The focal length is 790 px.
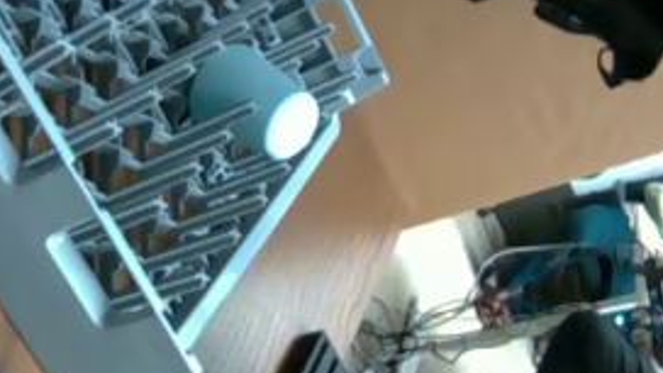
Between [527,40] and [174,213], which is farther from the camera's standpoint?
[527,40]

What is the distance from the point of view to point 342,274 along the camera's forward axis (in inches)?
33.65

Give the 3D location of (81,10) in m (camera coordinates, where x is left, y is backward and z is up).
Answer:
(0.174, -0.535, 0.123)

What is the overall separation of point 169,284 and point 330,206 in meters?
0.387

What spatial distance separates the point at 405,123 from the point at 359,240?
0.182 meters

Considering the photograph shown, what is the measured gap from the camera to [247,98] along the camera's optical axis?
61.1 centimetres

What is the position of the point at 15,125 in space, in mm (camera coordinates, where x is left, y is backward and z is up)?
(170, -406, 33)

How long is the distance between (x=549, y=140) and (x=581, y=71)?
89mm

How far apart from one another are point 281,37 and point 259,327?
323 mm

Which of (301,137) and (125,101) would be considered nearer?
(125,101)

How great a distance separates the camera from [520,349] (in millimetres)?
3113

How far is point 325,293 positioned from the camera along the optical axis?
808mm

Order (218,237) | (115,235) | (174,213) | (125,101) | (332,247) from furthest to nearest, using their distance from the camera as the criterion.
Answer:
(332,247), (174,213), (218,237), (125,101), (115,235)

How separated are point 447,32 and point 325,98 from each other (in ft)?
0.605

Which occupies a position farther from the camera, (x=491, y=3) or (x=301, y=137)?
(x=491, y=3)

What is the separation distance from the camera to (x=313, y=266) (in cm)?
80.5

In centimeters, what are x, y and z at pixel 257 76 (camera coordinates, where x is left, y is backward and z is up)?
(6.0, -62.1, 8.6)

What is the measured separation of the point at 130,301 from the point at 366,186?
0.580 m

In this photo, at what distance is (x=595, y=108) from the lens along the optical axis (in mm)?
946

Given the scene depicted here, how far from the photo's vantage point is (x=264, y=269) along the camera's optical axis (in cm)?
71.9

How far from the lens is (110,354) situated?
1.445 ft

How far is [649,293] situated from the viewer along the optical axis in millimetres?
2710

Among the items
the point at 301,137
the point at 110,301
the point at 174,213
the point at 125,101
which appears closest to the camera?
the point at 110,301
